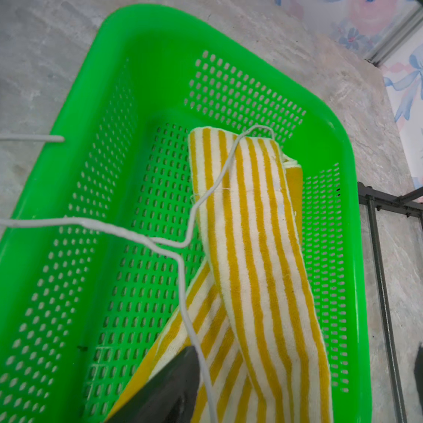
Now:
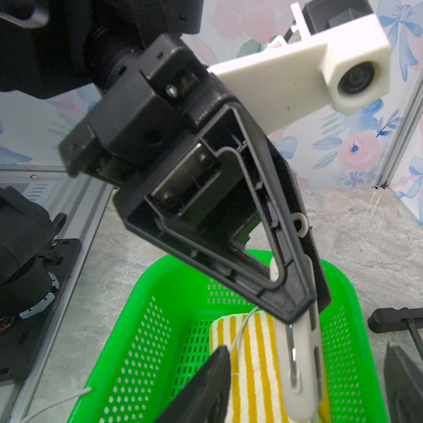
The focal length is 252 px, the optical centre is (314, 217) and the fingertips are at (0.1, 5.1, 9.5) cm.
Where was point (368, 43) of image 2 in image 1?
out of view
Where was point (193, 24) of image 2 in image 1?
out of view
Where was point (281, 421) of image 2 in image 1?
[273, 240]
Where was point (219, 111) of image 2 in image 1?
out of view
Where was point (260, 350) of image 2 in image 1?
[254, 175]
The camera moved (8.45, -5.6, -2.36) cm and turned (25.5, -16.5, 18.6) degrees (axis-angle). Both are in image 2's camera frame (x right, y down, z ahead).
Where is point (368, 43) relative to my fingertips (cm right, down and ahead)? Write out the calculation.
Same point in image 1: out of view, so can't triangulate
Estimated depth ≈ 11.4 cm
Right of the camera ≈ 2.5 cm
Down from the camera ≈ -7.4 cm
From the fingertips = (right, down, depth) - fingertips = (2.5, -7.4, 11.4) - (0.1, 5.1, 9.5) = (2.4, -12.5, 1.9) cm
Between the fingers? no
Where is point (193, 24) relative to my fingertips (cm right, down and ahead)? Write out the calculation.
Same point in image 1: out of view, so can't triangulate
Estimated depth ≈ 14.4 cm
Right of the camera ≈ -6.9 cm
Down from the camera ≈ -10.3 cm
From the fingertips = (right, down, depth) - fingertips = (-6.9, -10.3, 14.4) - (0.1, 5.1, 9.5) = (-7.0, -15.4, 4.9) cm
Between the fingers? no
